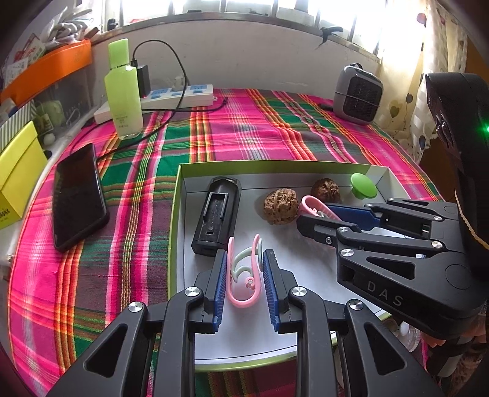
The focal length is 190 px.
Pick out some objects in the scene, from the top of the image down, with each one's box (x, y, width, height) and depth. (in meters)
- green bottle: [104, 38, 39, 102], 0.167 m
- black power adapter: [131, 60, 20, 38], 0.265 m
- gray portable heater: [333, 63, 50, 62], 0.297 m
- white power strip: [94, 85, 123, 39], 0.295 m
- green cardboard box: [167, 160, 242, 211], 0.102 m
- green round knob: [350, 173, 27, 26], 0.158 m
- black plastic device: [191, 177, 50, 80], 0.132 m

